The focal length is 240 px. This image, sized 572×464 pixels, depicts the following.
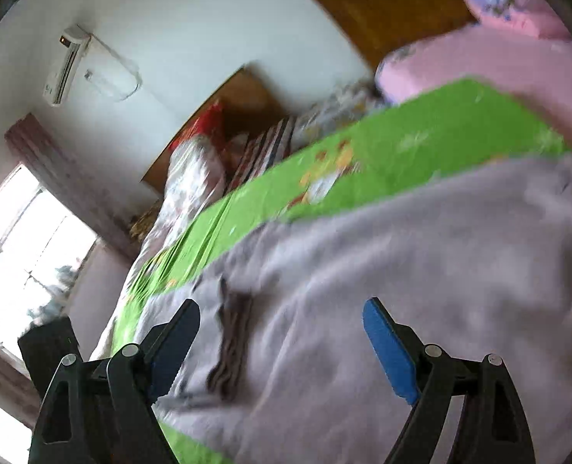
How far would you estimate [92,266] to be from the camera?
1748 millimetres

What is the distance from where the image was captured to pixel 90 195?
1825 mm

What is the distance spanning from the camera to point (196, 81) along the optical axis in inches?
52.26

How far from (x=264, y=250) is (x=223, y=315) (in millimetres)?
101

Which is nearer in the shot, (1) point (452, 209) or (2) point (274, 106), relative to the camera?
(1) point (452, 209)

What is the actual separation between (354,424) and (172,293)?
0.308 metres

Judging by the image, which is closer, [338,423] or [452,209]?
[338,423]

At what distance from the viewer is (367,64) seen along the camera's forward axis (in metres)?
1.021

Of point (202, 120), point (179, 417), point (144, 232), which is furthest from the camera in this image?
point (144, 232)

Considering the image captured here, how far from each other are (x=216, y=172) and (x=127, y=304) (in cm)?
84.1

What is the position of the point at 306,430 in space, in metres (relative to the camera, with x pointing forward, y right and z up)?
(0.137, 0.017, -0.153)

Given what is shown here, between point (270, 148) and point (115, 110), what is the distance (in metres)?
1.501

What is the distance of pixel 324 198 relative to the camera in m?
0.318

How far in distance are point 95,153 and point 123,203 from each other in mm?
653

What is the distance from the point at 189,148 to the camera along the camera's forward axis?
4.334 feet

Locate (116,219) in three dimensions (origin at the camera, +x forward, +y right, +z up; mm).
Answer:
(2047, -1769, 150)

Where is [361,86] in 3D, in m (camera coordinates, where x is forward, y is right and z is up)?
(1.088, 0.417, 0.804)

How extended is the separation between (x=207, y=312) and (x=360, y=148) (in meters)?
0.312

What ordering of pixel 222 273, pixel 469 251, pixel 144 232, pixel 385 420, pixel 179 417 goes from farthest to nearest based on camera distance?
pixel 144 232 → pixel 222 273 → pixel 179 417 → pixel 469 251 → pixel 385 420

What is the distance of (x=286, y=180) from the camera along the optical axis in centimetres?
43.3

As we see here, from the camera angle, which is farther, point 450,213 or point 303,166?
point 303,166

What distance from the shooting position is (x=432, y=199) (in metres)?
0.189

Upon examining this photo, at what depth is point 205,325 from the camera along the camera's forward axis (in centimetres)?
23.8
